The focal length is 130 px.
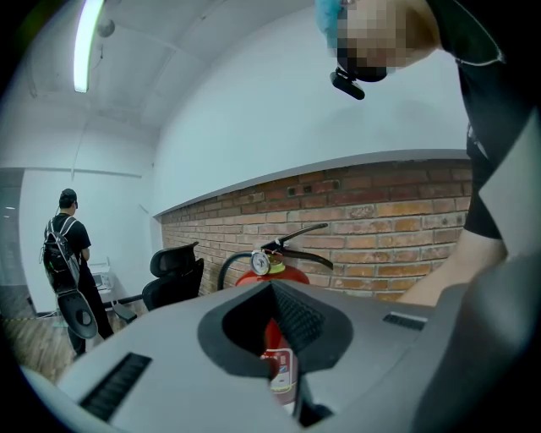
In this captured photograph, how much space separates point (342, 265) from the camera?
1.536ft

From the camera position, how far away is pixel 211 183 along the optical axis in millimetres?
676

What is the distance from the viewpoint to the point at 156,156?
1617 mm

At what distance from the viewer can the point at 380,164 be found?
384mm

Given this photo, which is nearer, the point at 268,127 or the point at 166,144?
the point at 268,127

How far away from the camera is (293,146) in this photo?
16.44 inches

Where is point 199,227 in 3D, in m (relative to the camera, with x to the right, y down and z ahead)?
(-0.615, 0.095, 1.029)

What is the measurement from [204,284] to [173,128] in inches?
73.03

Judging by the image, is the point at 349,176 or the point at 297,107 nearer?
the point at 297,107

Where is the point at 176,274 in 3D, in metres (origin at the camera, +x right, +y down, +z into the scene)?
(-0.511, 0.312, 0.566)

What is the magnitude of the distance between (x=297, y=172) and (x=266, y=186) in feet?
0.711

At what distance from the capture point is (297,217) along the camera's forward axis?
576mm

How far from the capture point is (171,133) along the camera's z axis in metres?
1.221

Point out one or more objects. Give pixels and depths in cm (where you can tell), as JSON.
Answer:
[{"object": "black office chair", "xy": [175, 277], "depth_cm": 55.5}, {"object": "person", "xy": [82, 235]}, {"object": "extinguisher", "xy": [273, 269], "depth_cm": 18.9}]

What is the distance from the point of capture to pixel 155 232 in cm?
171.8

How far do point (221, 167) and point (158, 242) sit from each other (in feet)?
6.906

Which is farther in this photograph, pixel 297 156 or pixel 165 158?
pixel 165 158

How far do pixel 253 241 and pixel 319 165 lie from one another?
51.5 cm
